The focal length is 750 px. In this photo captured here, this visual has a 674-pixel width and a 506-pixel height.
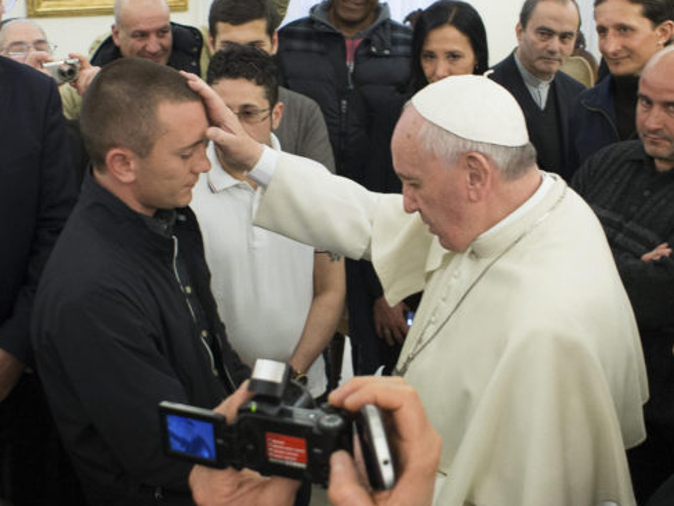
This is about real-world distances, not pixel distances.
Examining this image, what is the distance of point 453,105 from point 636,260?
83 cm

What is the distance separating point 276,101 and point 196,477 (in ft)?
5.67

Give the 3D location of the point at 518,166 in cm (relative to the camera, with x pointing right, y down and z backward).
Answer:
(41, -20, -170)

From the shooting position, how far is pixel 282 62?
3.65 meters

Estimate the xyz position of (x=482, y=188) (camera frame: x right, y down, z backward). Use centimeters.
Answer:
(33, -15, -168)

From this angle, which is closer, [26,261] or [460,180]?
[460,180]

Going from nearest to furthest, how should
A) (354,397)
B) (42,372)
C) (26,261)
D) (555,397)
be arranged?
(354,397) → (555,397) → (42,372) → (26,261)

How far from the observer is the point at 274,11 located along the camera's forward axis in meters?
3.40

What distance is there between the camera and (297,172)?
2.13 metres

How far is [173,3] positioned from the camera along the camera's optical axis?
19.2 ft

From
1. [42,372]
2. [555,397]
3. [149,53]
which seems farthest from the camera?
[149,53]

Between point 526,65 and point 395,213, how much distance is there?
5.01 feet

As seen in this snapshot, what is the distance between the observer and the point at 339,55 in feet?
12.0

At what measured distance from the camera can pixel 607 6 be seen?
304 cm

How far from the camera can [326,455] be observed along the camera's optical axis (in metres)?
1.05

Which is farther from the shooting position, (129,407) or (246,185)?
(246,185)

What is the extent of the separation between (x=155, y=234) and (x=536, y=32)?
85.4 inches

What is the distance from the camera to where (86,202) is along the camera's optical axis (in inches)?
71.1

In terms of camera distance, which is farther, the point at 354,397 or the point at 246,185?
the point at 246,185

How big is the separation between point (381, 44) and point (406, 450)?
9.48 ft

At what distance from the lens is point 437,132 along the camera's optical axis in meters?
1.67

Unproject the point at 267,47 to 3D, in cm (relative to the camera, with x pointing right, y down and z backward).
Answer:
(-32, -93, -331)

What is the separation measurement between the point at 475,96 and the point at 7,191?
1.35m
